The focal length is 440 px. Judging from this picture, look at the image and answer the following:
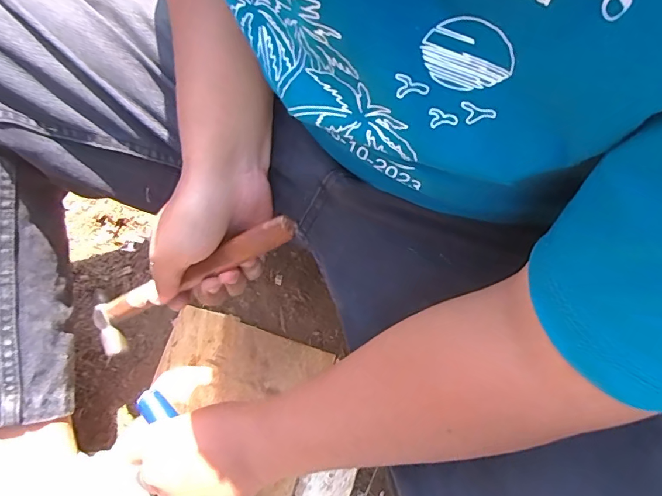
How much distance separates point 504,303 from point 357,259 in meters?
0.125

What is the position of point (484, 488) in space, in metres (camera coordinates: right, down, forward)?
(0.089, 0.140, 0.258)

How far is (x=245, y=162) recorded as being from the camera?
31.1 centimetres

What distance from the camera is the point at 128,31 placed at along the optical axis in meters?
0.334

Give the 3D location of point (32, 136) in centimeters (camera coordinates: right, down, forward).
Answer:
(-22.0, -8.2, 32.6)

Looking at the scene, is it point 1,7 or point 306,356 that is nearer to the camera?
point 1,7

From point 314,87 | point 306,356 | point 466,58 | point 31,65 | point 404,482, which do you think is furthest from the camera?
point 306,356

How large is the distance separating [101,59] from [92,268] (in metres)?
0.327

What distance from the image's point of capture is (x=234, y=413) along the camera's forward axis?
341mm

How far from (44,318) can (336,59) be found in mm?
318

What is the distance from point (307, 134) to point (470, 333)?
0.174m

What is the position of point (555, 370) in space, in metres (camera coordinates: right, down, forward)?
(0.094, 0.051, 0.186)

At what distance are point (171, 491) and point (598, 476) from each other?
296mm

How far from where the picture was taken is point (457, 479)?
26.9cm

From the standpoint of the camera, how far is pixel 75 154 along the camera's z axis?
345 millimetres

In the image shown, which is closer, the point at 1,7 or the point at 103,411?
the point at 1,7

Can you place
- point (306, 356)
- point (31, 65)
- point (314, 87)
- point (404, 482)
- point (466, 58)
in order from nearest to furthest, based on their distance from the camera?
point (466, 58) < point (314, 87) < point (404, 482) < point (31, 65) < point (306, 356)

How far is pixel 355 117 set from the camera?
22.5 cm

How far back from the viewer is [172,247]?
11.84 inches

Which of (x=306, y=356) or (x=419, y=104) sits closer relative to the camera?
(x=419, y=104)

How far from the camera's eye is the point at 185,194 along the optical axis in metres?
0.297

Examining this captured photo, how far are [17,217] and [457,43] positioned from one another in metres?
0.339

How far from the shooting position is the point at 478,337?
0.720ft
